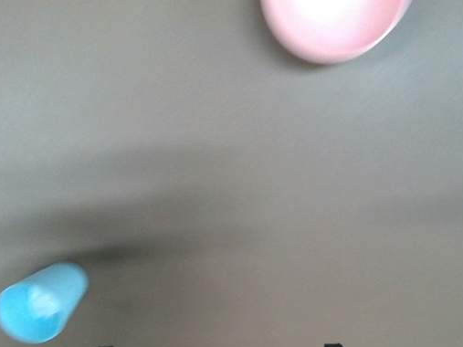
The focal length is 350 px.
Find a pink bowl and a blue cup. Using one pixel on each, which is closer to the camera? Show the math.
Pink bowl: at (320, 31), depth: about 36.2 cm
Blue cup: at (57, 299), depth: about 40.0 cm
Compare the depths: 36.2 < 40.0
Closer: pink bowl
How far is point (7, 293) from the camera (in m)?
0.378
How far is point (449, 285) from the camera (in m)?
0.461
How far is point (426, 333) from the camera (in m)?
0.484
